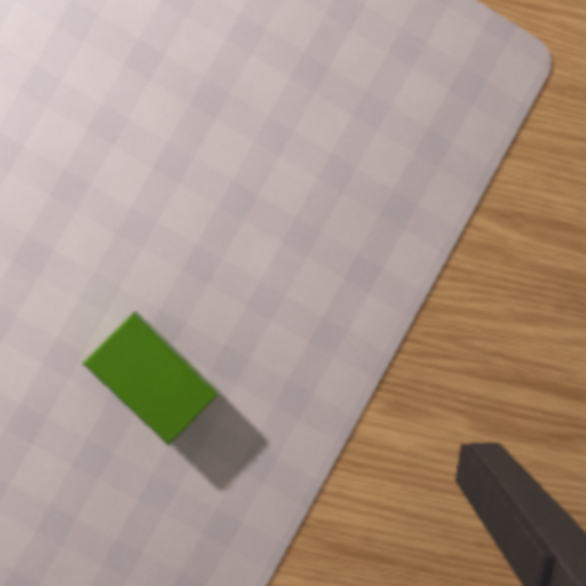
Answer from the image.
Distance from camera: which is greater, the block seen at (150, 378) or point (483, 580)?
point (483, 580)

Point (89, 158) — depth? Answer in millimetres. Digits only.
279

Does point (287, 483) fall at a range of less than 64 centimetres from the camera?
yes

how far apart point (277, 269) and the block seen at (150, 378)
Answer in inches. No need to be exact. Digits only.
3

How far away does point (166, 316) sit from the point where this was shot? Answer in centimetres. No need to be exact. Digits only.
29

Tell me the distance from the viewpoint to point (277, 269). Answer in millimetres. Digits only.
297

